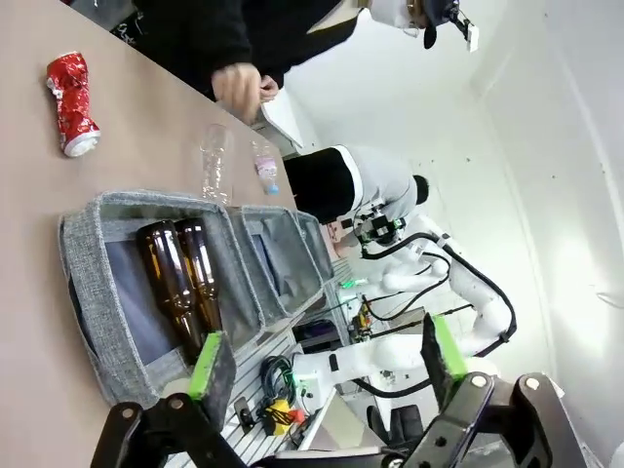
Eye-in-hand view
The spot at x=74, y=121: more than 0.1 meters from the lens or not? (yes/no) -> yes
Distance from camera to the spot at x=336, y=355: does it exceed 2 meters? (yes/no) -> no
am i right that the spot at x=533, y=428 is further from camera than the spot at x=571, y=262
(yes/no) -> no
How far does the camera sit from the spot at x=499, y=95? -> roughly 2.64 meters
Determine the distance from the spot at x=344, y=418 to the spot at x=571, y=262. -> roughly 2.29 meters
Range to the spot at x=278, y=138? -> roughly 1.63 meters
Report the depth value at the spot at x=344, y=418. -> roughly 1.21 meters
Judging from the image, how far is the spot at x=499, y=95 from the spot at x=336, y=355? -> roughly 2.76 meters
